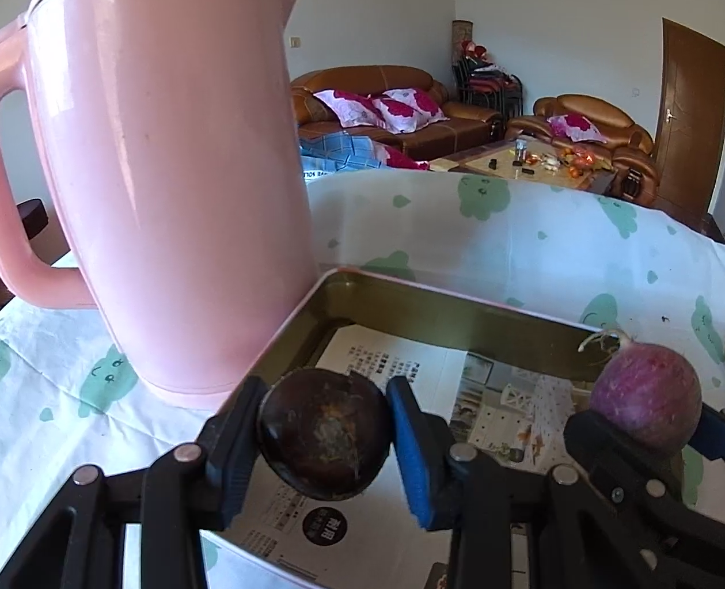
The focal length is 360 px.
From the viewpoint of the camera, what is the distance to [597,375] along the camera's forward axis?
0.572ft

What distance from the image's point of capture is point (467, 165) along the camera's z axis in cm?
149.9

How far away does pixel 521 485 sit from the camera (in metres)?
0.070

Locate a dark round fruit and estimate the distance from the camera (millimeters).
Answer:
[325,433], 92 millimeters

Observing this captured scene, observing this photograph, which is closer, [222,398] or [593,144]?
[222,398]

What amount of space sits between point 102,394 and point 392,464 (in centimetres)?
18.2

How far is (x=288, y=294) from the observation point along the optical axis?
6.94 inches

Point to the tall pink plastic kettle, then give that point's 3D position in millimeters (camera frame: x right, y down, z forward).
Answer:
(163, 162), at (-71, -49, 108)

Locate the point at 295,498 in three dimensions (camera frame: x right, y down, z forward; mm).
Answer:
(-28, 91, 137)

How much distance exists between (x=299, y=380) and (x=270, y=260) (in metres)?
0.074

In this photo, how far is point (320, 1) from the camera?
210.8 cm

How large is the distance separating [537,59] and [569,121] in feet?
3.690

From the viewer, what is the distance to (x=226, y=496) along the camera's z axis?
0.065m

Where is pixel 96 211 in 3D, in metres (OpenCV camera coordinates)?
(-0.107, -0.034, 0.110)

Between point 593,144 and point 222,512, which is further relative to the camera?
point 593,144

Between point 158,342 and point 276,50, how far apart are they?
15.0 cm

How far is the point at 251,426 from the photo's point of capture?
0.300 ft

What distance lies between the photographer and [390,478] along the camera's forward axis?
0.480ft

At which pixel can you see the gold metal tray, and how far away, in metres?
[451,306], 0.186 metres

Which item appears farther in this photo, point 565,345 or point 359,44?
point 359,44
